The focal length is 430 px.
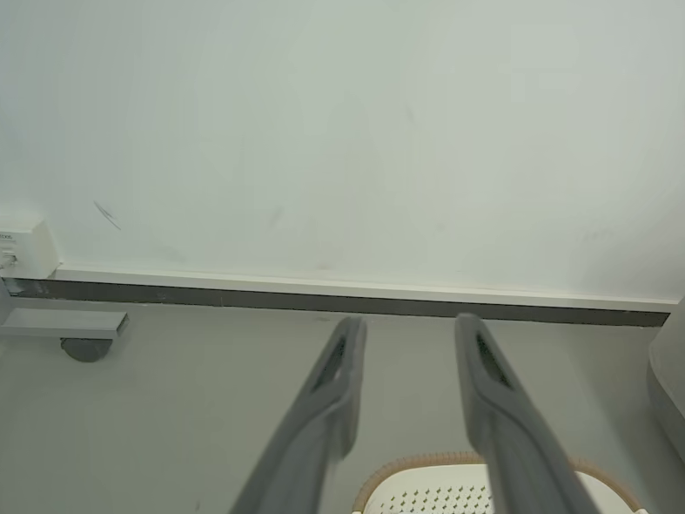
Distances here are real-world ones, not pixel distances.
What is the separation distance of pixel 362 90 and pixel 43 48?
1.387ft

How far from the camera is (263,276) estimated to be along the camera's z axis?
2.644ft

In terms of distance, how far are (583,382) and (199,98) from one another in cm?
77.5

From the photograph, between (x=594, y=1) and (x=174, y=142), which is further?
(x=174, y=142)

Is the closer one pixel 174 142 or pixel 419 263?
pixel 174 142

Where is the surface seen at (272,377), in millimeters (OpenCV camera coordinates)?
(-112, 197, 699)

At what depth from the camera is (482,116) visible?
2.077ft

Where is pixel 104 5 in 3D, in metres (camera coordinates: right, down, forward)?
(-0.296, -0.314, 0.588)

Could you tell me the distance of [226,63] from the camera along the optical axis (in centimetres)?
61.7

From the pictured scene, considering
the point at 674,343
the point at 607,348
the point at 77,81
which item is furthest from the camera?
the point at 607,348

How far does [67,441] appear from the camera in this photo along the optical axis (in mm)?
597

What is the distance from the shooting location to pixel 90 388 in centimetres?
67.2

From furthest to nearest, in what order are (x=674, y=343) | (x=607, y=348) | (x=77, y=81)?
(x=607, y=348) > (x=77, y=81) > (x=674, y=343)

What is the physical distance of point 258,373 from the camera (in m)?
0.705

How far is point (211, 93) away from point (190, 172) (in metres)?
0.129

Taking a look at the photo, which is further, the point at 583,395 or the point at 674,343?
the point at 583,395

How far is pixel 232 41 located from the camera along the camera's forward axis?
23.74 inches

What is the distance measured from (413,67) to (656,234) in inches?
21.42

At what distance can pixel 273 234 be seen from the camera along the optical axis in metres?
0.759

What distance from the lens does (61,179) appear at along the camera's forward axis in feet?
2.359

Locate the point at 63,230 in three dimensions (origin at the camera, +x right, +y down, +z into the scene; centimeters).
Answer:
(-46.2, -4.2, 77.0)

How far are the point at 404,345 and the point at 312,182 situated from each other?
33.0cm

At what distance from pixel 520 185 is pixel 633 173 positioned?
193 millimetres
